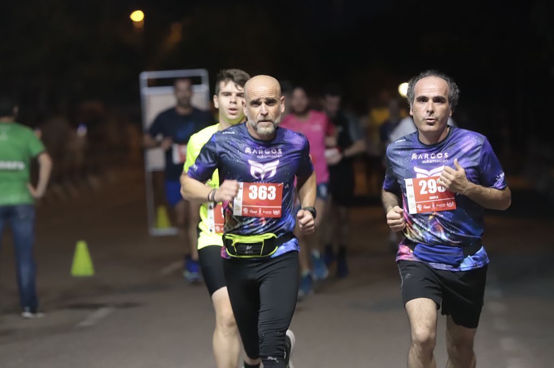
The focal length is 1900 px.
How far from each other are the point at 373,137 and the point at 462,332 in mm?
26527

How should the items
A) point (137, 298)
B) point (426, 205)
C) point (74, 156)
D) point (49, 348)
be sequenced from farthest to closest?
point (74, 156), point (137, 298), point (49, 348), point (426, 205)

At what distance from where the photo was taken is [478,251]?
412 inches

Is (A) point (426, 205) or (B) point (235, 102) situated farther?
(B) point (235, 102)

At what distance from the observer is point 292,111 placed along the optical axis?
2045cm

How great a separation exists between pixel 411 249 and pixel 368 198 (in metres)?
32.2

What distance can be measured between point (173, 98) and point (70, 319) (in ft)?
39.7

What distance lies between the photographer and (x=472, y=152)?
1033cm

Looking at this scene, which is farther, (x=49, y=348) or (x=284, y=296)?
(x=49, y=348)

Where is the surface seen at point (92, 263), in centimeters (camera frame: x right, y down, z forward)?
(-241, 104, 2472)

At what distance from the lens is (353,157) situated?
2252 cm

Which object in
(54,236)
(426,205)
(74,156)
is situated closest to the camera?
(426,205)

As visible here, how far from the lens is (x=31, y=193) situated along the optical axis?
17.8 m

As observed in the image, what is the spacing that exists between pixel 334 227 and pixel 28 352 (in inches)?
390

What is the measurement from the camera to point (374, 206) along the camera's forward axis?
128 feet

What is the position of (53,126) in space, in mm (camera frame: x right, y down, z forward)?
(-5971, -1531, 50643)

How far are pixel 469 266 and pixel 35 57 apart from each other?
6276 centimetres

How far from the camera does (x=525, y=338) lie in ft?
50.4

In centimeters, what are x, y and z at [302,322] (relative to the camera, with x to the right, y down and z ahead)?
(23, 124, 1693)

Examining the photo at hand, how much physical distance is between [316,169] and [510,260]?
467 cm

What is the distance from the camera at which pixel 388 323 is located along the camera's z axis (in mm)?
16761

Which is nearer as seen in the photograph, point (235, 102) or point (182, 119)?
point (235, 102)

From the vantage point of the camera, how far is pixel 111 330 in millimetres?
16733
